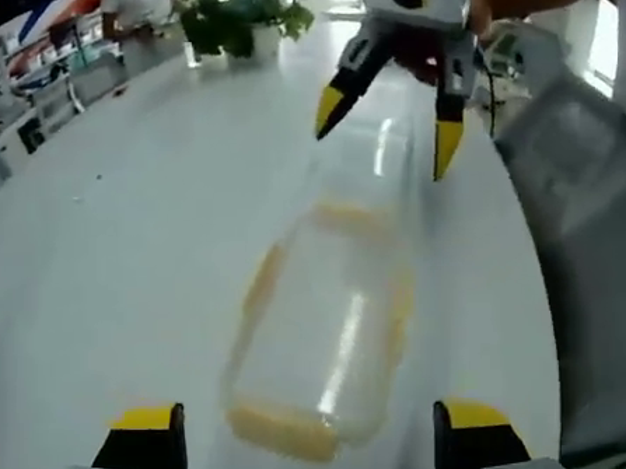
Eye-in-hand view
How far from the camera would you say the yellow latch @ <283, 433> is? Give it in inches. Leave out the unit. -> 5.9
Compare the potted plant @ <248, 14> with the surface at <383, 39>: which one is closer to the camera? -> surface at <383, 39>
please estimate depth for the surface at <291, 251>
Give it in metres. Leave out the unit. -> 0.248
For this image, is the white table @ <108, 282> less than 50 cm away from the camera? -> Yes
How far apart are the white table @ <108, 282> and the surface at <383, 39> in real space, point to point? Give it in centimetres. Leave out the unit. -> 32.7
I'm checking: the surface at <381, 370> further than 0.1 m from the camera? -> Yes
